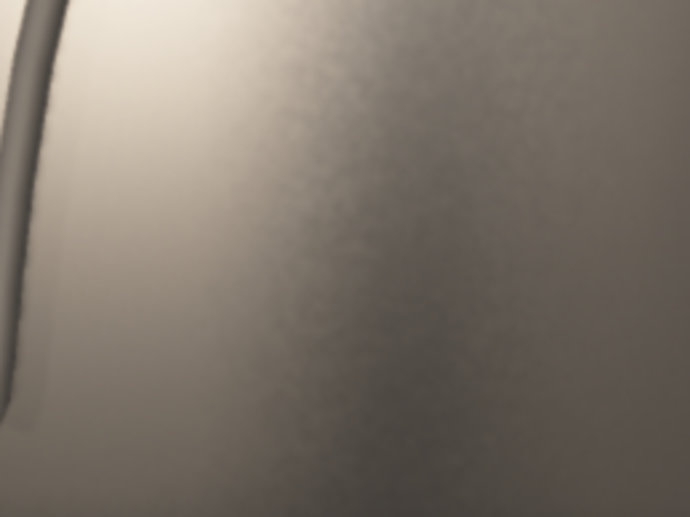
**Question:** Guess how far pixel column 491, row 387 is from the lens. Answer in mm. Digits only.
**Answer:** 136

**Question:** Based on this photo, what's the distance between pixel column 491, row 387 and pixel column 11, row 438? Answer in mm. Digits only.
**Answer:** 44

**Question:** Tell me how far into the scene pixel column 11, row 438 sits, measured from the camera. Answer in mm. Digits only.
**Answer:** 134

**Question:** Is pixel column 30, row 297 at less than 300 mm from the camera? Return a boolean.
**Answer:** True

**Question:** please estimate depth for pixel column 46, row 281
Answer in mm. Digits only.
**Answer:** 129

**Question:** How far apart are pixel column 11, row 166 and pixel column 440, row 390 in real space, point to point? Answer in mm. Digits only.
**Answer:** 43

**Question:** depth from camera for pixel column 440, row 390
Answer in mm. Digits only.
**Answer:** 136

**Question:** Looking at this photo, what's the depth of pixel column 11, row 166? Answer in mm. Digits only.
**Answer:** 121

